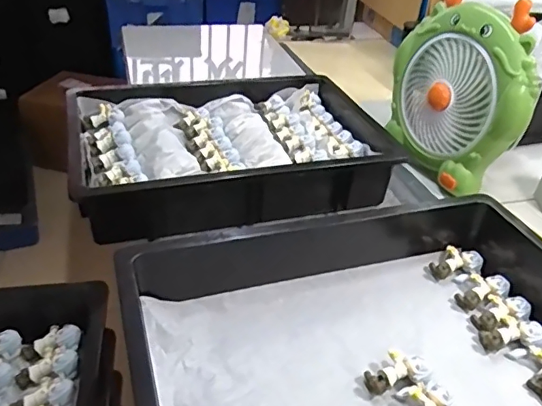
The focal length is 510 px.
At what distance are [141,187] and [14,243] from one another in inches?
65.11

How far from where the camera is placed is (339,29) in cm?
126.5

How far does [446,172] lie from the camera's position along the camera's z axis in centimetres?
71.7

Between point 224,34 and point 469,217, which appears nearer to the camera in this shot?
point 469,217

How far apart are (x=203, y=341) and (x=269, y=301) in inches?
3.30

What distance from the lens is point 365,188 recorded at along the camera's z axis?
0.666m

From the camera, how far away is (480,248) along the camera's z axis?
601 mm

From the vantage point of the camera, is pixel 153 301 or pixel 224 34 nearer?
pixel 153 301

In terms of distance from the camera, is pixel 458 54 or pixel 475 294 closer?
pixel 475 294

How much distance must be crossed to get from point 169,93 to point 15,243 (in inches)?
57.19

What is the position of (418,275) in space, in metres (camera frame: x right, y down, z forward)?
(0.169, 0.083, 0.579)

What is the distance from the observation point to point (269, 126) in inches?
30.38

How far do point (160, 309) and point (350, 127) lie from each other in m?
0.426

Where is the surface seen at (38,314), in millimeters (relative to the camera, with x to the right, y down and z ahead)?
(-267, 129, 581)

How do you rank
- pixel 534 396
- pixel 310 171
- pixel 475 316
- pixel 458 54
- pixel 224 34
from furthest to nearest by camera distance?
pixel 224 34
pixel 458 54
pixel 310 171
pixel 475 316
pixel 534 396

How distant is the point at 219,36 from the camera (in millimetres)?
2640

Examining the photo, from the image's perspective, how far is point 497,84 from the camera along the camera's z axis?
634 mm

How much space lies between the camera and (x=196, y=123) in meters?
0.773

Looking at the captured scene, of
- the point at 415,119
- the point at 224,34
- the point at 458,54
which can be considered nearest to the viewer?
the point at 458,54

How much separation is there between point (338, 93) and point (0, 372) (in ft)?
2.013

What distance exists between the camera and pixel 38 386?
0.530 m

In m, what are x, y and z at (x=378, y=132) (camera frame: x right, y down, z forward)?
(0.158, -0.104, 0.744)

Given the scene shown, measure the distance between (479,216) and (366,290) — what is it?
0.155 meters
